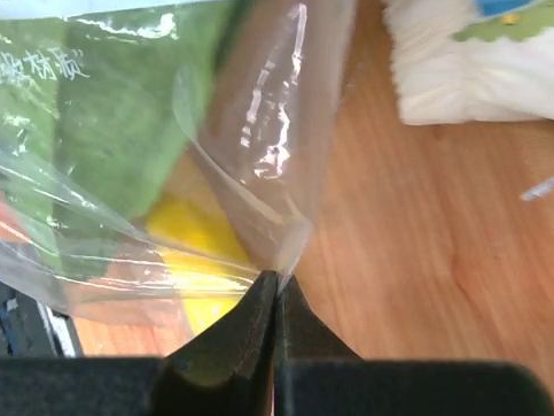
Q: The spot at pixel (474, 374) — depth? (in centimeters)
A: 3.2 cm
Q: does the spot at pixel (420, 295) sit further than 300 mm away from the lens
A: no
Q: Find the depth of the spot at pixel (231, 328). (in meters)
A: 0.095 m
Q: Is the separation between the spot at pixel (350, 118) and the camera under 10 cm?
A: no
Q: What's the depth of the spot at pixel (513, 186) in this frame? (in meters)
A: 0.167 m
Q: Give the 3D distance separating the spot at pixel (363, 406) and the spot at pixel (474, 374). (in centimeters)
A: 0.9 cm
